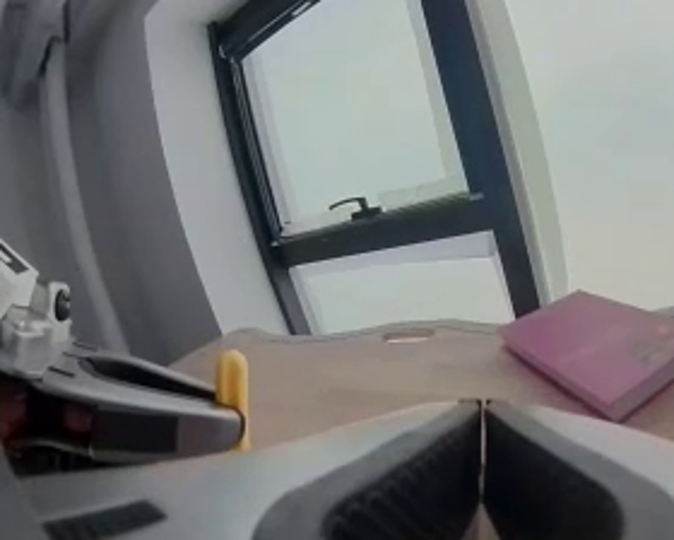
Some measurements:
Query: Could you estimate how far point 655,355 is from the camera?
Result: 26.7 centimeters.
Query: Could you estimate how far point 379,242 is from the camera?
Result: 110.4 centimeters.
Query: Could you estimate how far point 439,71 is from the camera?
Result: 76.3 centimeters.
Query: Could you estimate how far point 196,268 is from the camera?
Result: 123.5 centimeters.
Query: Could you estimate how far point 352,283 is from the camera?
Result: 127.9 centimeters.
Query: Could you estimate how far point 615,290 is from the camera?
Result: 73.8 centimeters.
